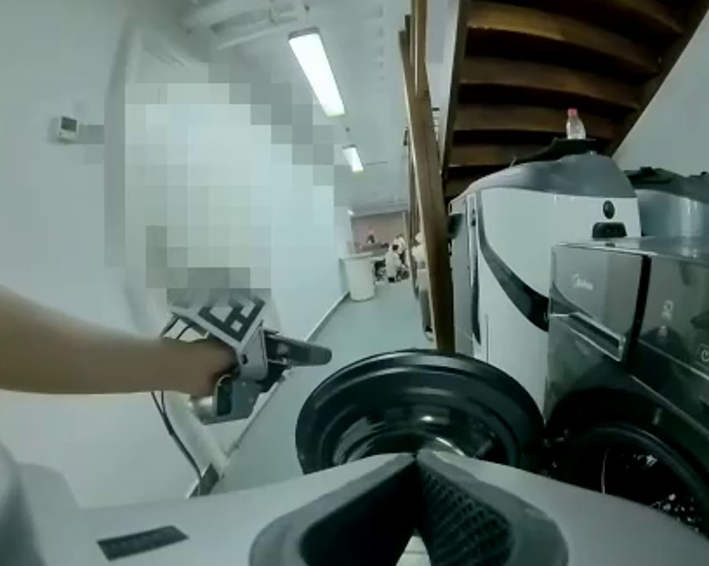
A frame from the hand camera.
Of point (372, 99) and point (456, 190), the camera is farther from point (372, 99).
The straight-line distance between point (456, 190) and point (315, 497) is 1.94 metres.
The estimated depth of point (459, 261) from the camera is 1.02 metres.
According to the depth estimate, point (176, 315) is 0.25 metres from the camera.
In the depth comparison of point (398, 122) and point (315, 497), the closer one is point (315, 497).
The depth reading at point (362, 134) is 3.63 metres.
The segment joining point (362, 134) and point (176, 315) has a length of 4.01 metres.
